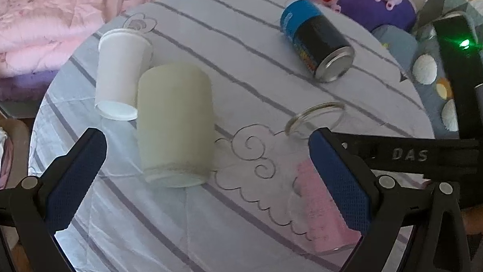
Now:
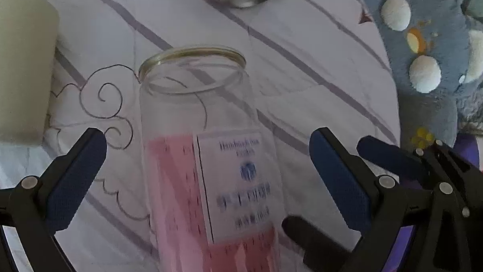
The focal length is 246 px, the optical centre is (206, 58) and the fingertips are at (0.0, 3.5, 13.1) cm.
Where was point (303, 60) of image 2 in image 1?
[372, 113]
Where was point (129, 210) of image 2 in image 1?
[278, 220]
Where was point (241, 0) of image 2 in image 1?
[329, 77]
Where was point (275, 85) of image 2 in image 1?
[359, 130]
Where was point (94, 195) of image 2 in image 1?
[251, 212]
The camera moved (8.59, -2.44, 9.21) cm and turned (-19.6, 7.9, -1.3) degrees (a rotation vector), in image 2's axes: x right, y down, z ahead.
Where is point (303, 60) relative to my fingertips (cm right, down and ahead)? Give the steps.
Match in image 1: (372, 113)
Lens distortion: too large to triangulate
Depth by eye ≈ 19.8 cm
Right of the camera ≈ 8.3 cm
Down from the camera ≈ 0.1 cm
Offset = (right, down, depth) - fingertips = (8.3, 0.1, 19.8) - (0.0, 3.5, 13.1) = (8.3, -3.4, 6.7) cm
If I closed now, would that point be between the fingertips? no
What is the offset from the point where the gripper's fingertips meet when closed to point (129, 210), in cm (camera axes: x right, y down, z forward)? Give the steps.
Match in image 1: (278, 220)
Lens distortion: too large to triangulate
Depth by eye ≈ 13.7 cm
Right of the camera ≈ -5.2 cm
Down from the camera ≈ 10.2 cm
Offset = (right, down, depth) - fingertips = (-5.2, 10.2, 13.7) - (0.0, 3.5, 13.1) = (-5.2, 6.7, 0.6) cm
If I closed now, would that point be between the fingertips? no
